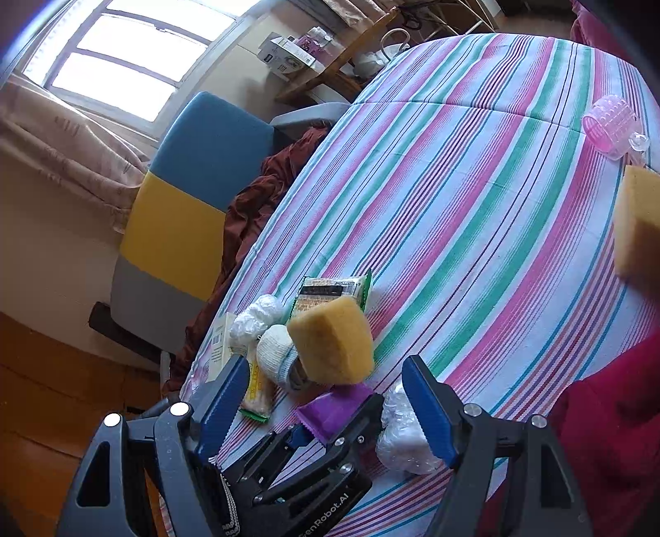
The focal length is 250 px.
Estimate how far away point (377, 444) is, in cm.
13.5
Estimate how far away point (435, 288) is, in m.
0.180
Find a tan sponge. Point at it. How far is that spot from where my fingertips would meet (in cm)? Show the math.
Where the fingertips would meet: pixel (326, 357), depth: about 12.9 cm
Tan sponge: pixel (331, 336), depth: about 15.6 cm
Forward = object depth - fingertip depth = 15.6 - 12.9 = 2.7 cm
Right of the fingertips: about 0.3 cm
Down from the fingertips: about -0.6 cm
Straight-line distance = sqrt(forward^2 + right^2 + down^2) = sqrt(2.7^2 + 0.3^2 + (-0.6)^2) = 2.8 cm
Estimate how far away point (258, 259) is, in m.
0.431
